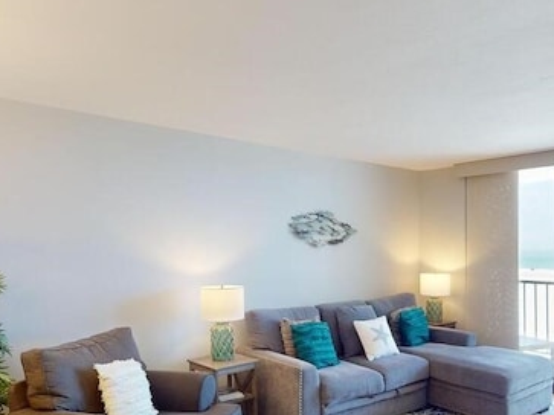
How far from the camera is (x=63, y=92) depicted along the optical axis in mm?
2880

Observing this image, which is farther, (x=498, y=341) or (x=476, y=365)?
(x=498, y=341)

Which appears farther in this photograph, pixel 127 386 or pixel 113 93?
pixel 113 93

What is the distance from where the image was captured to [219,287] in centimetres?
345

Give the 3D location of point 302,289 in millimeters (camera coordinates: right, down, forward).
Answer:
(256, 814, 4470)

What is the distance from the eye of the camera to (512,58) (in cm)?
240

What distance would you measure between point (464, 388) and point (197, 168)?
113 inches

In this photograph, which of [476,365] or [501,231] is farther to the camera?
[501,231]

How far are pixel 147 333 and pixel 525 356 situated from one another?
3.23 meters

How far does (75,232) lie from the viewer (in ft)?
10.4

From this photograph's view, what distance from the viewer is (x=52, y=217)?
3.08 metres

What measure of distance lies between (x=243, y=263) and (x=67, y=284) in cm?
147

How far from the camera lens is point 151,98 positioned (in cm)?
300

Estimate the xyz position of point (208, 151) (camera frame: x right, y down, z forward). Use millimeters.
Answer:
(-573, -452, 3899)

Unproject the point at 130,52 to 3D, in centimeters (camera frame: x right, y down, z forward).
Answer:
(-72, -75, 233)

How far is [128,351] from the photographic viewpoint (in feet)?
9.13

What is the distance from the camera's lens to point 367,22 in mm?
2023

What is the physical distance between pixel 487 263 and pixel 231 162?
2.98 meters

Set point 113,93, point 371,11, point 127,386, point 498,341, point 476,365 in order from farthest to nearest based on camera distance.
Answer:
point 498,341
point 476,365
point 113,93
point 127,386
point 371,11

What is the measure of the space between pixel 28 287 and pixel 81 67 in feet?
4.72

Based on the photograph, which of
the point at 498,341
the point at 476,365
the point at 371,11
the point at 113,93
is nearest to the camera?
the point at 371,11

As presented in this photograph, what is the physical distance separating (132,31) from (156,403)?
6.78 ft

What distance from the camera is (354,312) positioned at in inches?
171
